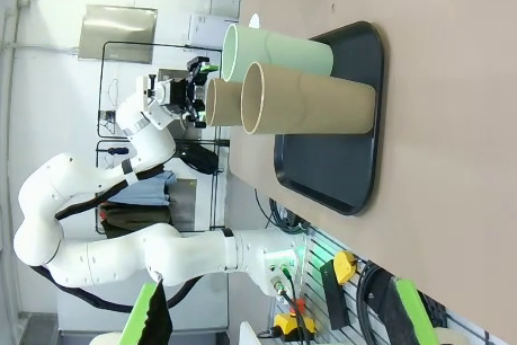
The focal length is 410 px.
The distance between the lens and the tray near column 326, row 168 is 62.5 centimetres.
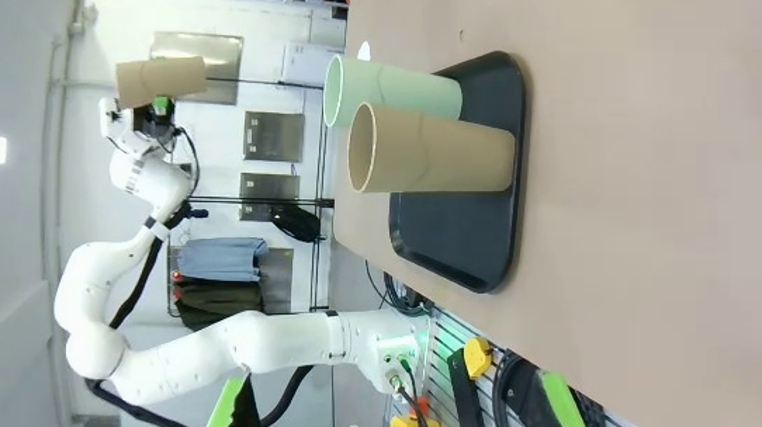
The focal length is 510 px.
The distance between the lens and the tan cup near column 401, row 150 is 44.0 centimetres.
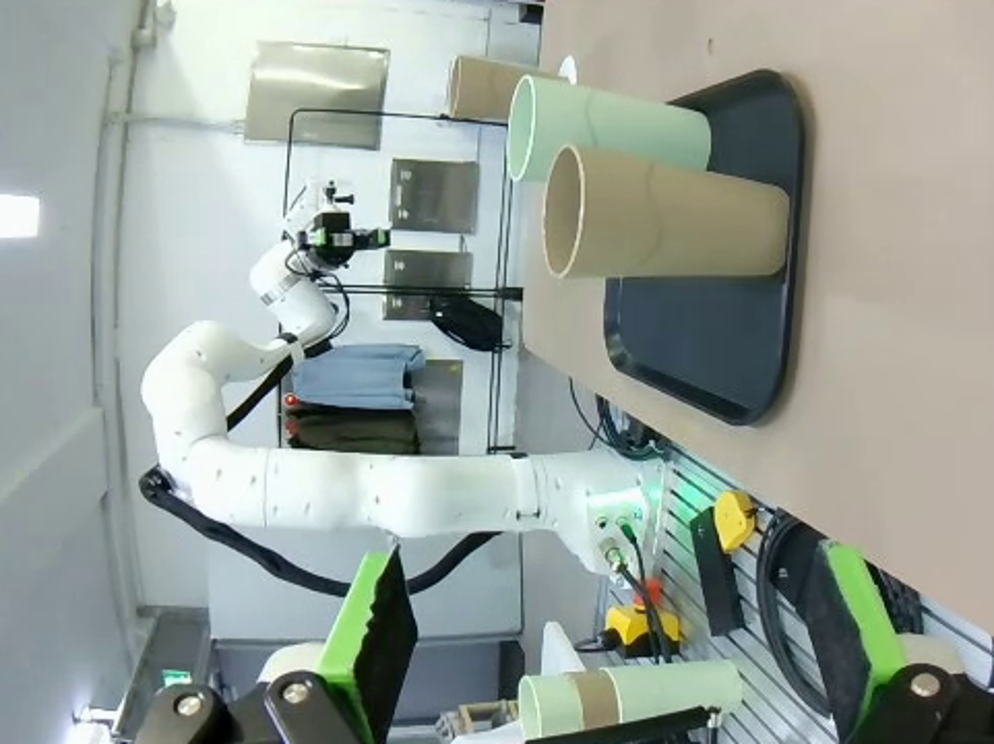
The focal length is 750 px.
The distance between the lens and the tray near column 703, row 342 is 61.9 centimetres.
